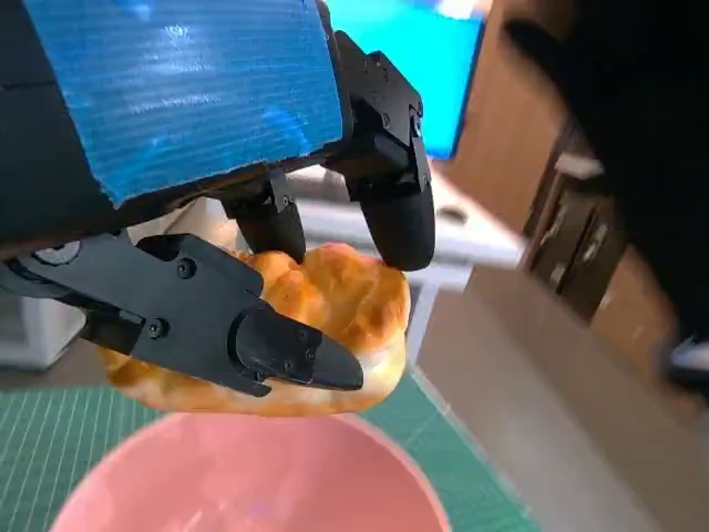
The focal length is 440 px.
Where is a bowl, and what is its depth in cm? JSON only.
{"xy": [193, 471], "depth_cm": 27.8}
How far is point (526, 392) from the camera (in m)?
1.71
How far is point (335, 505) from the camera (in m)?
0.29
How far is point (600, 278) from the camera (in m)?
2.22
